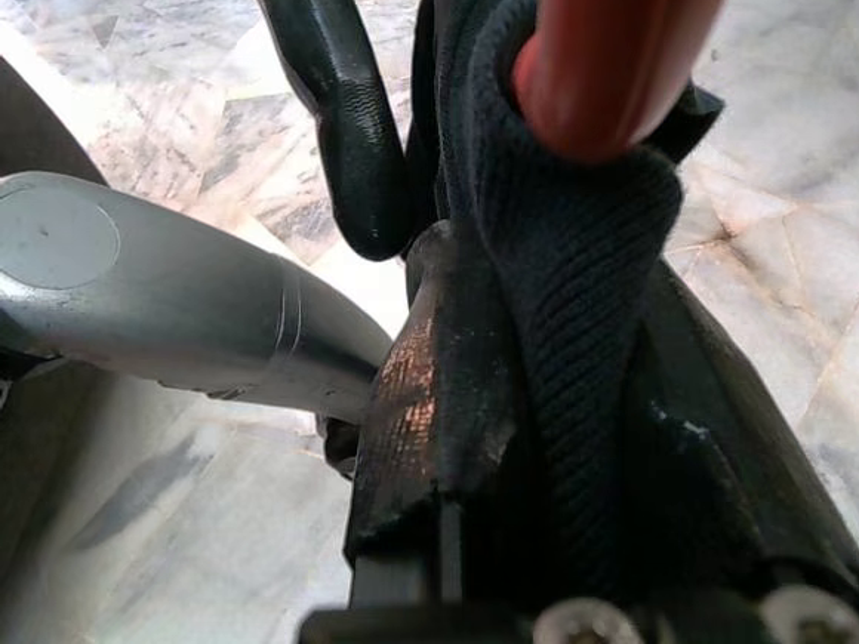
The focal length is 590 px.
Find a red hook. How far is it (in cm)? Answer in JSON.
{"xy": [630, 0], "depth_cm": 7.3}
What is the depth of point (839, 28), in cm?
120.6
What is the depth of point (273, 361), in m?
0.361
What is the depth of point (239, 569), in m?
0.815
